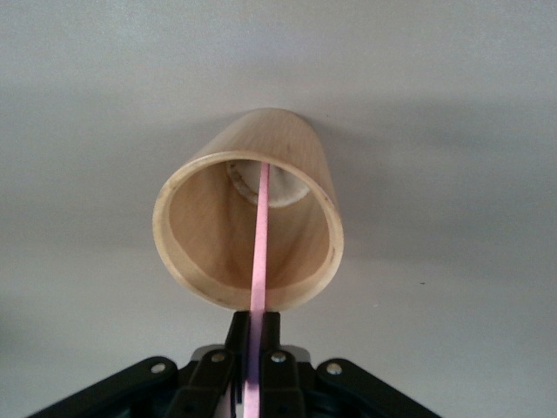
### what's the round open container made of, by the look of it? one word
Wood

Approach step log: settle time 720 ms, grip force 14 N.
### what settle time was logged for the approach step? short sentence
The logged settle time was 720 ms.

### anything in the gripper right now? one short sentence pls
The gripper is holding a thin pink stick.

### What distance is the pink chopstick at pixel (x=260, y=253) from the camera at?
15.8 cm

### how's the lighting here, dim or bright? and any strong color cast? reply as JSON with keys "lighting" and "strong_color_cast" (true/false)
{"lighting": "dim", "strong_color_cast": false}

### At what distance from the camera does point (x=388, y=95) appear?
24.0 cm

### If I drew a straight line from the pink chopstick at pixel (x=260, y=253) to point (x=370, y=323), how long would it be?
21.2 cm

